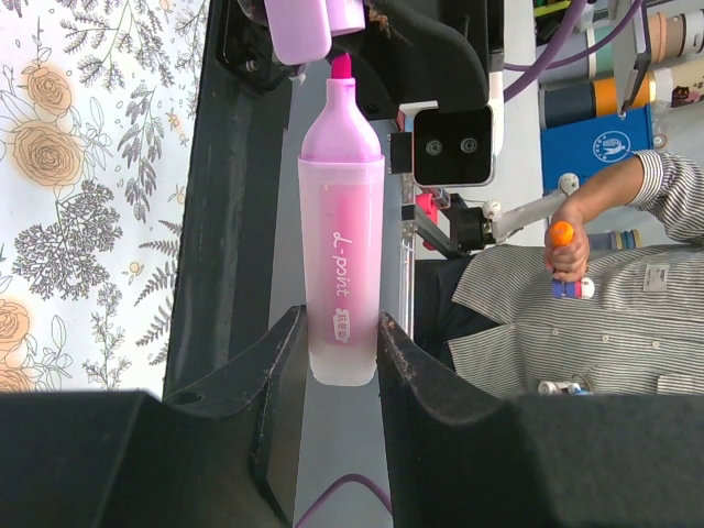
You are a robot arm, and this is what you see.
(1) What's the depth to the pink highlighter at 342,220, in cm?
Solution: 11.9
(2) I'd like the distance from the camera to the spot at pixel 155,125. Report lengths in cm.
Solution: 33.8
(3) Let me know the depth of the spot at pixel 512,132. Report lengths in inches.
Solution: 84.8
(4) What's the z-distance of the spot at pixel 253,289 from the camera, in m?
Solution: 0.433
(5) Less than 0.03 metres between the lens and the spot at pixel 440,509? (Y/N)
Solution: N
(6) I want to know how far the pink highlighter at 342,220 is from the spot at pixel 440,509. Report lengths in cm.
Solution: 7.7
